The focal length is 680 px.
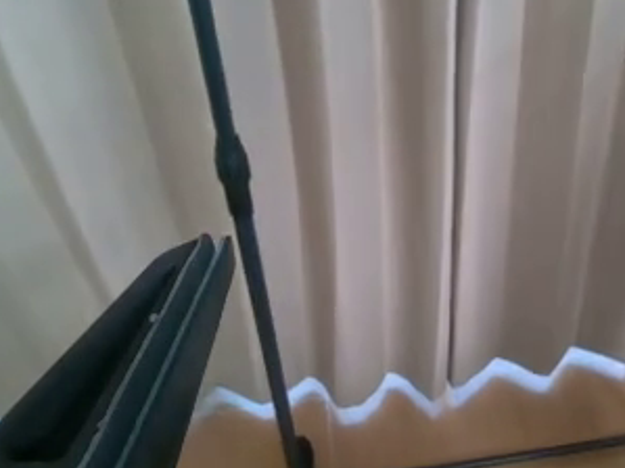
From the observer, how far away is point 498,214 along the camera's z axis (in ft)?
3.793

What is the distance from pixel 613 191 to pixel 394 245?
16.35 inches

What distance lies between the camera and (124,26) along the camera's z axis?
97.0cm

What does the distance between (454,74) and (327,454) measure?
812 mm

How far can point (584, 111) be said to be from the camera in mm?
1024

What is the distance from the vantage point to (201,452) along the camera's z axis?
1442 mm

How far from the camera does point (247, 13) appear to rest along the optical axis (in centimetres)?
94.9

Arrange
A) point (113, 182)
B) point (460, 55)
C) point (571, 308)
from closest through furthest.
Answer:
point (460, 55)
point (113, 182)
point (571, 308)

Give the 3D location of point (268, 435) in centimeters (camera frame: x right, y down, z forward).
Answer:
(-8.9, 42.4, 144.9)

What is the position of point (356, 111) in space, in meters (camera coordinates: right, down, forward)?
(0.068, -0.179, 1.026)

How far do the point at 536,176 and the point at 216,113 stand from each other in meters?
0.624

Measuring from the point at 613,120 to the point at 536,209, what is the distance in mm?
196

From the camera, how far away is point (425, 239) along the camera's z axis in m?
1.149

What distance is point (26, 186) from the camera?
1.134 metres

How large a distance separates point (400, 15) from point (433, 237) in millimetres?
364

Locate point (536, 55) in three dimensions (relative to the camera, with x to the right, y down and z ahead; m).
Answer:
(0.329, -0.265, 0.990)

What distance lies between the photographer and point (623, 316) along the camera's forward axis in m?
1.356

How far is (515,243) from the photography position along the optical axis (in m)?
1.224

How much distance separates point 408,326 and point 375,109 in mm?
470

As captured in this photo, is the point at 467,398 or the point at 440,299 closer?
the point at 440,299

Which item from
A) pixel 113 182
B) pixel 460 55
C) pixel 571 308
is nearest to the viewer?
pixel 460 55

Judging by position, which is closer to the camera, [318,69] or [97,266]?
[318,69]

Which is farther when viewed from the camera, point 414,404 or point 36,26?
point 414,404
